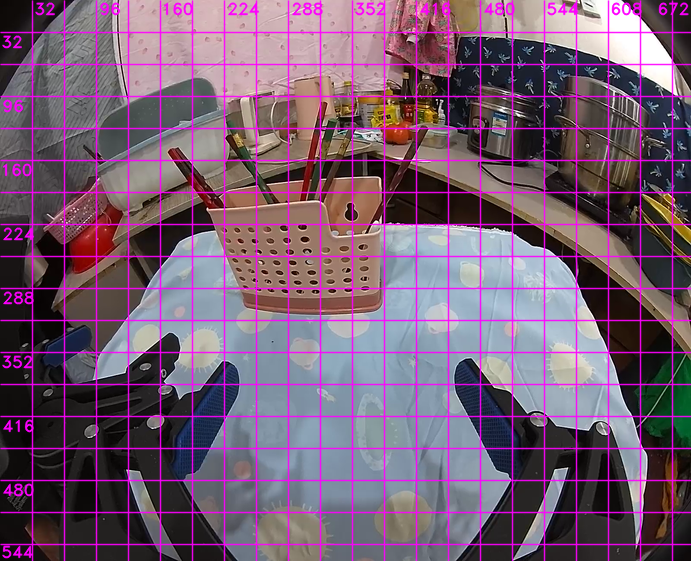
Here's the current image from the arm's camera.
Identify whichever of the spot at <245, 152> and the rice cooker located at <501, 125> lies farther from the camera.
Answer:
The rice cooker located at <501, 125> is the more distant one.
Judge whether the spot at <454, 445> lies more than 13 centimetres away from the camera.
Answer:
Yes.
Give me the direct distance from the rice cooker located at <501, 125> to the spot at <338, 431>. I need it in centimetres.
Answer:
I'd say 92.1 centimetres.
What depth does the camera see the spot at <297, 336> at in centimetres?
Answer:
About 30.6 centimetres from the camera.
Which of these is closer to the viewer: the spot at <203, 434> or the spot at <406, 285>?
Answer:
Should be the spot at <203, 434>.
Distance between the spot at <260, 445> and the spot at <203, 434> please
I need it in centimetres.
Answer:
It comes to 17.8 centimetres.
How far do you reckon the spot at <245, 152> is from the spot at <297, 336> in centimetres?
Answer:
I'd say 22.1 centimetres.
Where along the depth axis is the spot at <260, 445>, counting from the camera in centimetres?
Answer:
Estimated at 21.3 centimetres.
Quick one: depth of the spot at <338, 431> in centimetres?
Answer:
About 22.3 centimetres from the camera.
